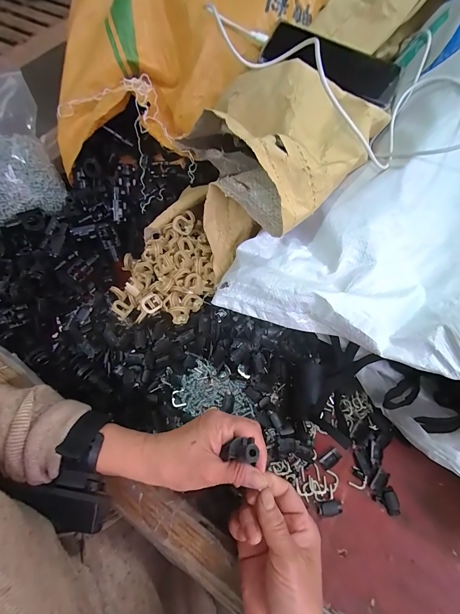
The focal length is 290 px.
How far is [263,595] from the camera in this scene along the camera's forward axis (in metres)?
0.224

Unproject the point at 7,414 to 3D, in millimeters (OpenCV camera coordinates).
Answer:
(-187, 90, 244)

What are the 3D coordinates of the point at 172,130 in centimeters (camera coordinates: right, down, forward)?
(-8.8, -27.1, 44.5)

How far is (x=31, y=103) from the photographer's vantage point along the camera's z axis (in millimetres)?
428

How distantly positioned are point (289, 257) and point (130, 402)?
0.837 feet

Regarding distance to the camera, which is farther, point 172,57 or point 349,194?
point 172,57

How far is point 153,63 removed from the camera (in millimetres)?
450

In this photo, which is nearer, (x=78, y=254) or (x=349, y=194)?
(x=349, y=194)

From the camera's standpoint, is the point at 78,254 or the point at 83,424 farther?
the point at 78,254

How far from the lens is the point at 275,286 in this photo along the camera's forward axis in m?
0.311

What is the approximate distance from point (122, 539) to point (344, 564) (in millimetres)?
222

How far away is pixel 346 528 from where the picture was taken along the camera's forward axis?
294 mm

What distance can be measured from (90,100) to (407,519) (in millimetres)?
647

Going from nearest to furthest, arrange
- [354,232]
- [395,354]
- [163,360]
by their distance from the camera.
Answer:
1. [395,354]
2. [354,232]
3. [163,360]

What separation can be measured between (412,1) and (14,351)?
2.078ft

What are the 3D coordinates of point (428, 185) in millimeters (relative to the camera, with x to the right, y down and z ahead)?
(208, -128, 304)

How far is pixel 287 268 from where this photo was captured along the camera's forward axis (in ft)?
1.125

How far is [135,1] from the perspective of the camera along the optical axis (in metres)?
0.370

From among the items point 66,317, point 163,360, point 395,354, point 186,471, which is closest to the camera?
point 186,471

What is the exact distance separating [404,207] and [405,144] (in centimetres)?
7.0

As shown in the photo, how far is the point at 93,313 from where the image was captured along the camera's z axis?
395 millimetres

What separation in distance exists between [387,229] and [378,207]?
0.085 feet

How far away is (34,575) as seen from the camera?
17.3 cm
